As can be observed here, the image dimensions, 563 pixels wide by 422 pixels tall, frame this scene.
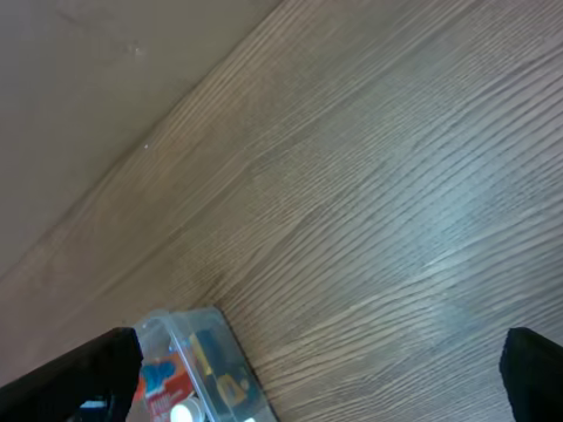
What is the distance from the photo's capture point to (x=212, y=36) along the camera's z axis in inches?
19.82

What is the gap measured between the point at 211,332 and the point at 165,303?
116mm

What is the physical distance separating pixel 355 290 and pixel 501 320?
15.1 centimetres

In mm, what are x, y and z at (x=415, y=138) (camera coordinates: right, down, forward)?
(145, -78, 399)

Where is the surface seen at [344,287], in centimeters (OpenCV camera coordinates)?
(7.3, 8.9, 43.7)

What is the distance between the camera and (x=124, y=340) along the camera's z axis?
0.306 ft

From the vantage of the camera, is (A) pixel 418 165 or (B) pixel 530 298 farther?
(A) pixel 418 165

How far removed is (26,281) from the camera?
2.529ft

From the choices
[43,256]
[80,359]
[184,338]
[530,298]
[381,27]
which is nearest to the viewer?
[80,359]

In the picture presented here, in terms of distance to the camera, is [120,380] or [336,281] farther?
[336,281]

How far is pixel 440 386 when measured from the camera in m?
0.378

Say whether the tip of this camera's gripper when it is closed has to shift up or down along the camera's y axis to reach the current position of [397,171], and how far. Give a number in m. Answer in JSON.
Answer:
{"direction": "up", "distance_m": 0.078}

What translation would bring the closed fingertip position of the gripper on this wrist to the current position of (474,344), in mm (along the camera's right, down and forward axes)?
(184, 99, 268)

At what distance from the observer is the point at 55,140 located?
559 millimetres

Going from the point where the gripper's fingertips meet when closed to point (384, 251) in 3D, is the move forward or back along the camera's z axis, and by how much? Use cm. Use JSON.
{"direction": "forward", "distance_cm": 31.9}

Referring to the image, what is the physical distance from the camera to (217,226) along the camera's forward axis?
0.534 metres

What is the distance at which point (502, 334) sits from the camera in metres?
0.350

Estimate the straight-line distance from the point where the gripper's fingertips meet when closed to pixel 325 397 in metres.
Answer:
0.398

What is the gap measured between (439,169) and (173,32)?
35.6cm

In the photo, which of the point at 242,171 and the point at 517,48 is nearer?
the point at 517,48

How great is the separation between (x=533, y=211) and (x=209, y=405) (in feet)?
1.309

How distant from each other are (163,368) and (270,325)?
0.459 ft

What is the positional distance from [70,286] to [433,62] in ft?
2.226

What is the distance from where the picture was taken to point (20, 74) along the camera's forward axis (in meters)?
0.451

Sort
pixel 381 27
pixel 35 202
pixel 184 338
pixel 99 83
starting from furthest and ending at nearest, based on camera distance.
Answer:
1. pixel 35 202
2. pixel 99 83
3. pixel 184 338
4. pixel 381 27

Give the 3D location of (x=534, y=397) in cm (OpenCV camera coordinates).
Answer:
(5.4, 4.0, 7.7)

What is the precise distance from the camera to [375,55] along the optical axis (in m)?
0.424
